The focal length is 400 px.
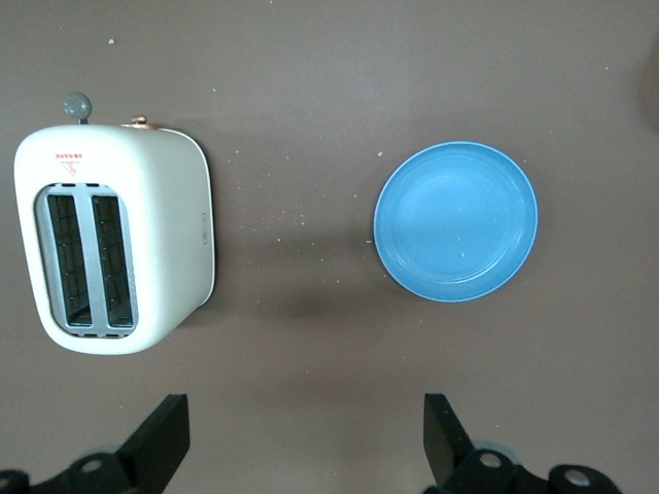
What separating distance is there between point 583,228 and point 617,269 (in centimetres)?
7.3

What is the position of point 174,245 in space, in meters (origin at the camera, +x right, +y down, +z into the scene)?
(-0.159, -0.006, 0.401)

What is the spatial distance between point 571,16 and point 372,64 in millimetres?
231

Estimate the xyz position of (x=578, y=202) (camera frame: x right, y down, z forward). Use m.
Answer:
(0.308, -0.062, 0.497)

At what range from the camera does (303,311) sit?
54.7 centimetres

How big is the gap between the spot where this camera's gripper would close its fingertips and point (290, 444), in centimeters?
49.4

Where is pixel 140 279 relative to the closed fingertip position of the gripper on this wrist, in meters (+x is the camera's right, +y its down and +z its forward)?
(-0.169, -0.036, 0.206)

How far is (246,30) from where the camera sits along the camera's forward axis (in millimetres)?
467

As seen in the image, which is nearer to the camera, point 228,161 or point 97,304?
point 97,304

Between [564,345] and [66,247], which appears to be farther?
[564,345]

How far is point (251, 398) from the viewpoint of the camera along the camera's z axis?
58.3cm

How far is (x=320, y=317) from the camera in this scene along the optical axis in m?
0.55

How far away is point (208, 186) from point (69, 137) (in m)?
0.17

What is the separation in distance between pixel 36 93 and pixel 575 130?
2.180 ft

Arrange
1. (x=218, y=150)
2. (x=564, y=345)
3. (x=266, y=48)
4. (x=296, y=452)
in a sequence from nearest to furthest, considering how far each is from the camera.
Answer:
(x=266, y=48) < (x=218, y=150) < (x=564, y=345) < (x=296, y=452)

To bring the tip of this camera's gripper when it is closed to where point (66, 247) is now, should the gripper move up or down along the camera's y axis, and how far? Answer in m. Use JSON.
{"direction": "up", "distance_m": 0.066}

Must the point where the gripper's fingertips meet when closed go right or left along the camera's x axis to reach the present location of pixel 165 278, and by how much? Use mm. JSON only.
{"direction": "left", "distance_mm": 152}

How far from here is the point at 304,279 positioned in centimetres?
53.7

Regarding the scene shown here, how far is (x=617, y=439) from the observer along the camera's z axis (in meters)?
0.57

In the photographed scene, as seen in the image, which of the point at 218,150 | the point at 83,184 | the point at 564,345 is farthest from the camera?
the point at 564,345

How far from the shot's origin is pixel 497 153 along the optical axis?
46.7 centimetres

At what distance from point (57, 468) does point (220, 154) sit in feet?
1.86

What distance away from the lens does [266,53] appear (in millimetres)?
472

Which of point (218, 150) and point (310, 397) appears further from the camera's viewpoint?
point (310, 397)

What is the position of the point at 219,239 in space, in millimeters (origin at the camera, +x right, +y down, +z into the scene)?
(-150, -16, 528)

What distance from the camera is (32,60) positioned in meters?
0.48

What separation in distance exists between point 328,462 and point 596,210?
515 mm
